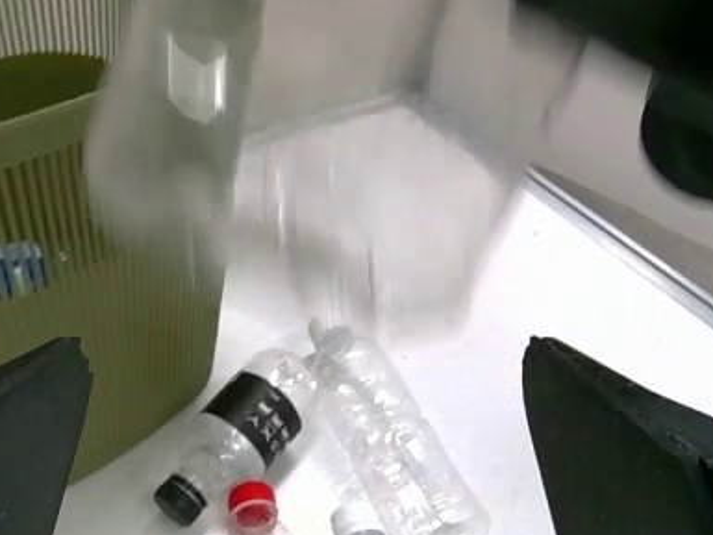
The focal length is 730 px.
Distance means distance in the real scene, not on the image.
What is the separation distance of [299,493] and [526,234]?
1.283ft

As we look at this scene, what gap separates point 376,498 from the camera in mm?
511

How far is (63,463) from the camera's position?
0.135 meters

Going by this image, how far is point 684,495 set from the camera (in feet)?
0.277

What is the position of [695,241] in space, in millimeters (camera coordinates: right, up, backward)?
(357, 27, -774)

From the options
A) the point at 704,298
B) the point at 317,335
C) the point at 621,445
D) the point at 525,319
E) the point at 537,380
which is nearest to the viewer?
the point at 621,445

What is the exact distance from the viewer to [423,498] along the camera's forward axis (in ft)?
1.686

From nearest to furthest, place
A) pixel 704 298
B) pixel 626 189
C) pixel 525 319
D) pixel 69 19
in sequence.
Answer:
pixel 69 19
pixel 525 319
pixel 704 298
pixel 626 189

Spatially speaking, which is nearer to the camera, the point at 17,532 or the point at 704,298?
the point at 17,532

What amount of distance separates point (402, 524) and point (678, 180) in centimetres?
34.0

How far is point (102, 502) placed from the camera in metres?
0.479

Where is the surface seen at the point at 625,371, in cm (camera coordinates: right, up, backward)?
(23.5, -9.1, -64.1)

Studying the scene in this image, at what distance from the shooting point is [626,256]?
76.9 cm

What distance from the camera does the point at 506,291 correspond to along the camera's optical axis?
0.695 metres

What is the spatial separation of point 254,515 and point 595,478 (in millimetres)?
393

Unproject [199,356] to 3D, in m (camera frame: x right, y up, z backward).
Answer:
(-0.113, -0.064, -0.517)

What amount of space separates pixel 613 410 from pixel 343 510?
385 mm

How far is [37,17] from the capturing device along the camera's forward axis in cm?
49.5

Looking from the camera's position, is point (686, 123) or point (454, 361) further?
point (454, 361)

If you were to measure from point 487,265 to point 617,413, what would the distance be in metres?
0.623

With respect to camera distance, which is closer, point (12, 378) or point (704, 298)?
point (12, 378)

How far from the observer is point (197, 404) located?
0.547 m

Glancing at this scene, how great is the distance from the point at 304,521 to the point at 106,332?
192 millimetres
